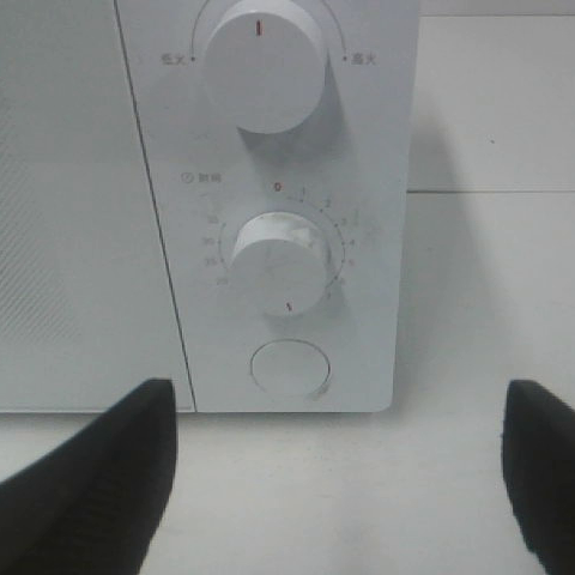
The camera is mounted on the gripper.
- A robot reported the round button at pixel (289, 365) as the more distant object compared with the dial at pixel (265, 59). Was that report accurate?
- Yes
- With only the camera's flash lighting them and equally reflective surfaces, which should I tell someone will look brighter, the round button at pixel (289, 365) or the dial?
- The dial
